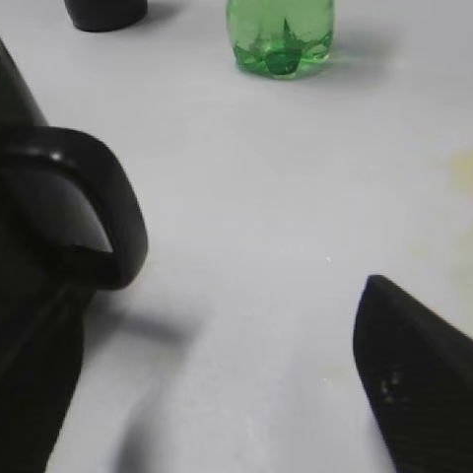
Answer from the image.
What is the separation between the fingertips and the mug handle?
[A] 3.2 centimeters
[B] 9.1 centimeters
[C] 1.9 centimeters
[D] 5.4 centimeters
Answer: D
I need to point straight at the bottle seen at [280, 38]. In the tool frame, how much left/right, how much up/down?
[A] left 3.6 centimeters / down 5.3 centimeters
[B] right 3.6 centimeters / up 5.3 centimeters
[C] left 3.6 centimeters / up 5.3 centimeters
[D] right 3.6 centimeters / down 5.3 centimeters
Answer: B
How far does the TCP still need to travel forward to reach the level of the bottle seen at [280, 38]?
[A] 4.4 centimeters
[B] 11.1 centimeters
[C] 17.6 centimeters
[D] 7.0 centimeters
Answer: C
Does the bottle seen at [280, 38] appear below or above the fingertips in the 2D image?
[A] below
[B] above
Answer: B
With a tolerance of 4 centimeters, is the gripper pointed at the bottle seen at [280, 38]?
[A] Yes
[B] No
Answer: B
